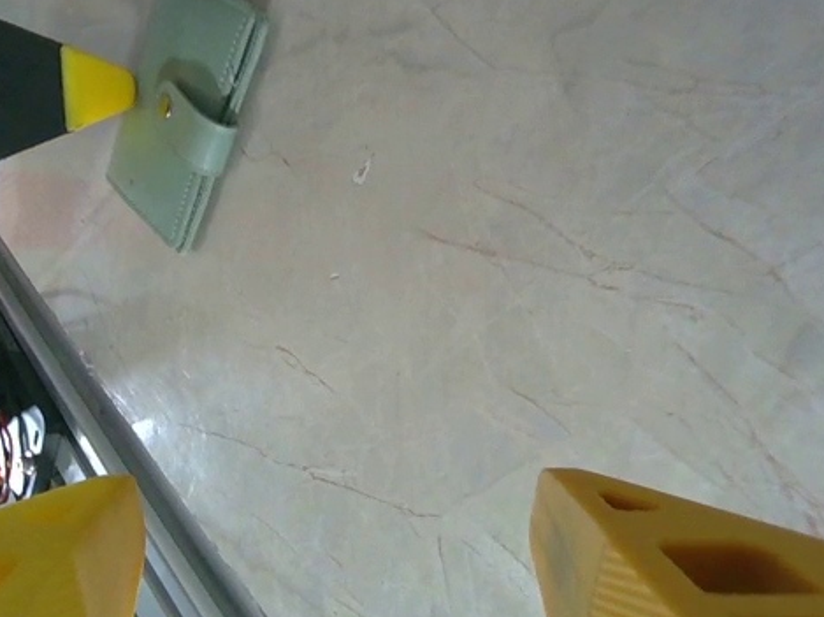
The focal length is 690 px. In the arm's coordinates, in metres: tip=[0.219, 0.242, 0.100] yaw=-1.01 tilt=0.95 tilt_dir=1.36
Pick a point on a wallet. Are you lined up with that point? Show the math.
Wallet: at (204, 37)
Going straight down, the gripper lands at: (622, 442)
Error right in the picture ≈ -0.147 m
Error up in the picture ≈ 0.144 m
Picture right, in the arm's axes = (cos(yaw), sin(yaw)) = (cos(-1.01), sin(-1.01)) = (0.532, -0.847)
Picture up, in the arm's axes = (-sin(yaw), cos(yaw)) = (0.847, 0.532)
Move = error right × picture right + error up × picture up = -0.147 × (0.532, -0.847) + 0.144 × (0.847, 0.532) = (0.044, 0.201) m
Target = tip + move = (0.219, 0.242) + (0.044, 0.201) = (0.263, 0.443) m
Distance to move = √(0.044² + 0.201²) = 0.206 m
Lined up (within 0.02 m)? 0.206 ≥ 0.02, so no
